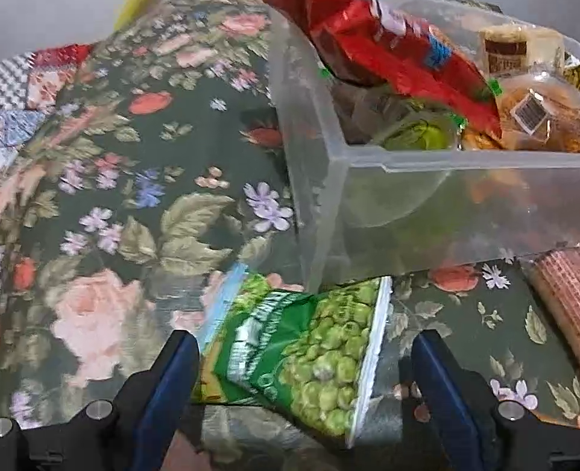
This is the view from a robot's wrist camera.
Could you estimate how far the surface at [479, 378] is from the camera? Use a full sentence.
In camera coordinates, the surface at [479, 378] has a depth of 8.3 centimeters.

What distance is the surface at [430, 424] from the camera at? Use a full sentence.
The surface at [430, 424] lies at roughly 11.6 centimeters from the camera.

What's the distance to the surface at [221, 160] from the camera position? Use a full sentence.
Along the camera's viewing axis, the surface at [221, 160] is 18.7 centimeters out.

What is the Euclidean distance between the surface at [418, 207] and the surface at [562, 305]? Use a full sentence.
Between the surface at [418, 207] and the surface at [562, 305], the distance is 8.8 centimeters.

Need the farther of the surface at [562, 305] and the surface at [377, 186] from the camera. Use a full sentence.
Of the surface at [562, 305] and the surface at [377, 186], the more distant from the viewpoint is the surface at [562, 305].

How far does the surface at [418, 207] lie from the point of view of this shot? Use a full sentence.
The photo places the surface at [418, 207] at a depth of 10.8 centimeters.

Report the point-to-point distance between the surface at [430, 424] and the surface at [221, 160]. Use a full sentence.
distance from the surface at [430, 424] to the surface at [221, 160] is roughly 15.5 centimeters

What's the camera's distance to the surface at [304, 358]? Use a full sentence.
In this image, the depth of the surface at [304, 358] is roughly 11.4 centimeters.

